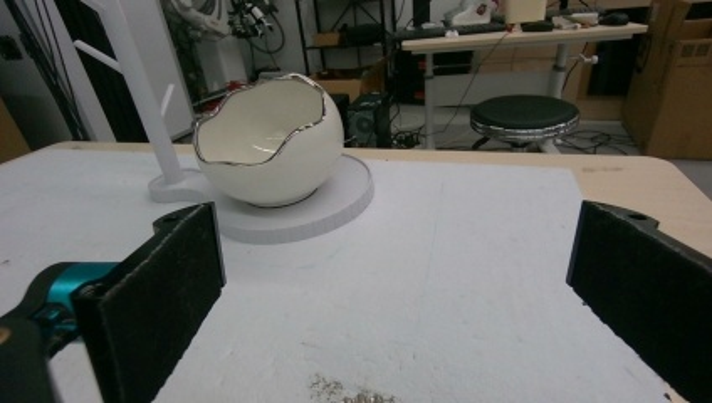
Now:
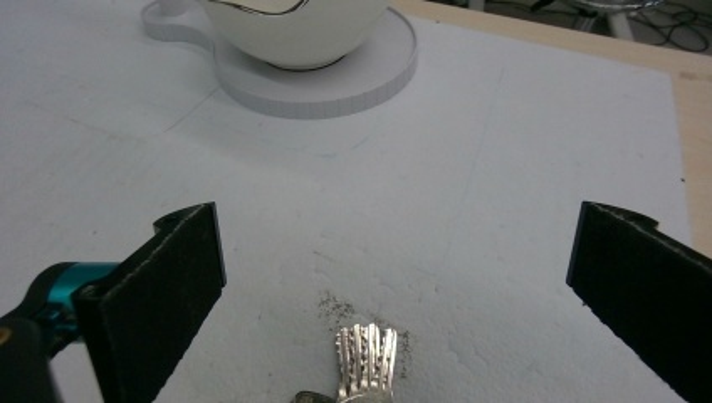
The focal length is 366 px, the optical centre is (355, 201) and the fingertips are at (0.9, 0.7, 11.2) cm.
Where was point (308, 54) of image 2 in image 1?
[285, 191]
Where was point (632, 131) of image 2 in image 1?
[552, 211]
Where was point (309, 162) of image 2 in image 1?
[293, 273]
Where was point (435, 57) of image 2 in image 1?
[388, 184]
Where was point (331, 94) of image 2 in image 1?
[307, 219]
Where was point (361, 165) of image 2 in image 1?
[337, 269]
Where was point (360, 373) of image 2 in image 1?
out of view
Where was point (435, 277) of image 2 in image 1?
[411, 347]
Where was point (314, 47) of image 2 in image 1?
[290, 185]
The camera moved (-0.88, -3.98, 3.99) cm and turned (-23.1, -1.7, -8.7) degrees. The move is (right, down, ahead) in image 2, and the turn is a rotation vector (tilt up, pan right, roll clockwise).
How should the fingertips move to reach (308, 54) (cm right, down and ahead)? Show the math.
In image 1: (285, 191)
Lens distortion: small
Without the rotation = (285, 191) rotated by (23.1, 1.7, 8.7) degrees = (304, 23)
Parallax in y = 23 − 54 = -31 px
Pixels from centre = 23 − 201 = -178 px
Depth = (focal length × move down − pixels from centre × move ahead) ÷ parallax = (366 × (-3.98) − (-178) × 3.99) ÷ (-31) = (-1456.68 − (-710.22)) ÷ (-31) = -746.46 ÷ (-31) = 24.1 cm
Right of the camera = (x − centre x) × depth ÷ focal length = (308 − 355) × 24.1 ÷ 366 = -3.1 cm
Down from the camera = (y − centre y) × depth ÷ focal length = (54 − 201) × 24.1 ÷ 366 = -9.7 cm
From the fingertips = (right, down, depth) − fingertips = (-3.1, -9.7, 24.1) − (0.9, 0.7, 11.2) = (-4.0, -10.4, 12.9) cm
Would the fingertips close on that exact spot? no
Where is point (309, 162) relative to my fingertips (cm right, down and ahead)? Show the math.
In image 1: (293, 273)
Lens distortion: small
Without the rotation = (293, 273) rotated by (23.1, 1.7, 8.7) degrees = (305, 114)
Parallax in y = 114 − 162 = -48 px
Pixels from centre = 114 − 201 = -87 px
Depth = (focal length × move down − pixels from centre × move ahead) ÷ parallax = (366 × (-3.98) − (-87) × 3.99) ÷ (-48) = (-1456.68 − (-347.13)) ÷ (-48) = -1109.55 ÷ (-48) = 23.1 cm
Right of the camera = (x − centre x) × depth ÷ focal length = (309 − 355) × 23.1 ÷ 366 = -2.9 cm
Down from the camera = (y − centre y) × depth ÷ focal length = (162 − 201) × 23.1 ÷ 366 = -2.5 cm
From the fingertips = (right, down, depth) − fingertips = (-2.9, -2.5, 23.1) − (0.9, 0.7, 11.2) = (-3.8, -3.2, 11.9) cm
Would the fingertips close on that exact spot? no
